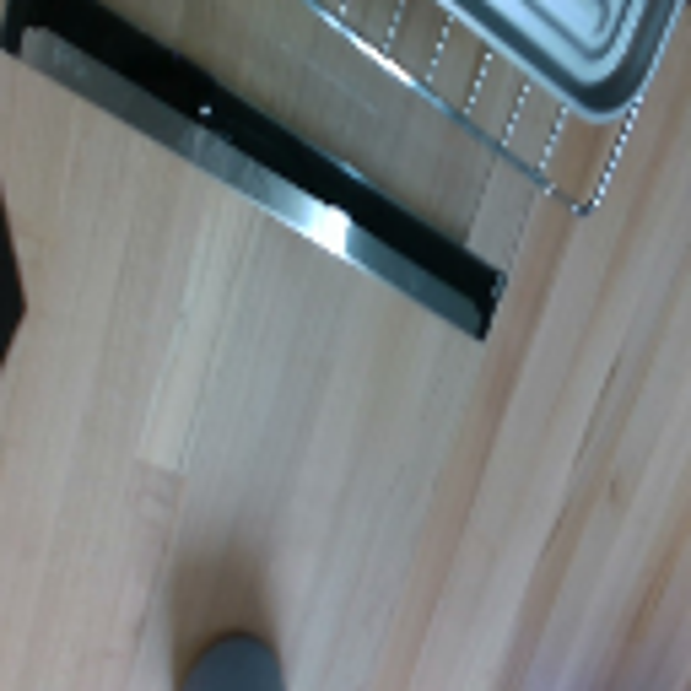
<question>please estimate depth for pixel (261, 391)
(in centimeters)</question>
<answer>42.2 cm</answer>
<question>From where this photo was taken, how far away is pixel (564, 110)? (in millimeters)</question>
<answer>408 mm</answer>
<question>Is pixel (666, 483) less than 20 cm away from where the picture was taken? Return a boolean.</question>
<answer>false</answer>
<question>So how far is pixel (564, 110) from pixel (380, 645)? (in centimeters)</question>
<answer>30.7 cm</answer>
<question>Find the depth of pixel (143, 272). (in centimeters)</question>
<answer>38.5 cm</answer>
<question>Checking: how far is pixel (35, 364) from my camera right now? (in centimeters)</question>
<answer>38.4 cm</answer>
